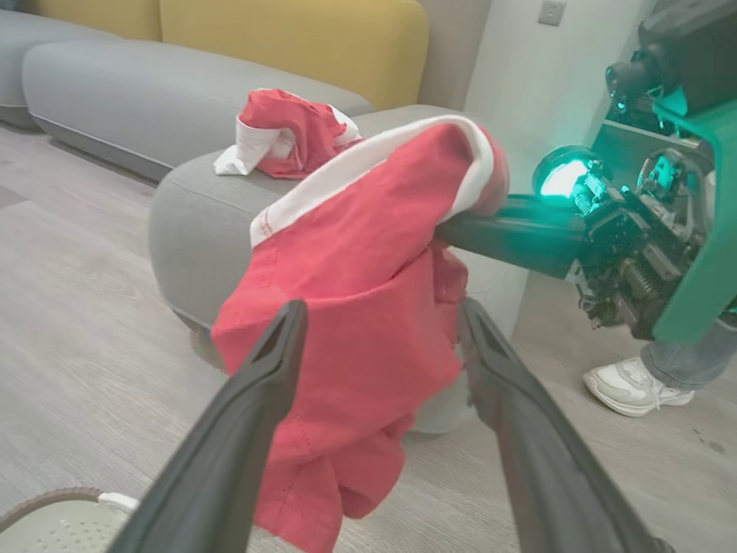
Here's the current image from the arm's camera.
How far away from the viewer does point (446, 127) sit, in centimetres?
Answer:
15.4
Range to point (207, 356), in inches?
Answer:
28.8
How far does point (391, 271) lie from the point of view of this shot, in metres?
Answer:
0.166
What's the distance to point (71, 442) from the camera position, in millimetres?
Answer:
573
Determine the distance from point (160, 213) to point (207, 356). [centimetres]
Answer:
28.8
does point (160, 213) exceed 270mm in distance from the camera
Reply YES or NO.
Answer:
YES
